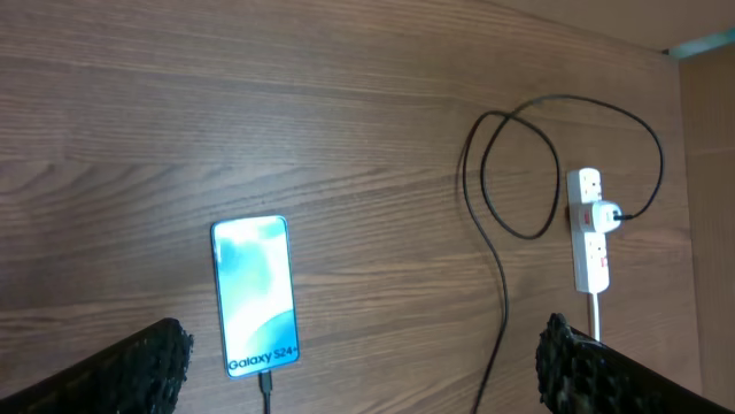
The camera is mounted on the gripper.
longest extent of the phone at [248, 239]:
15.7 cm.
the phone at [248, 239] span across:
7.3 cm.
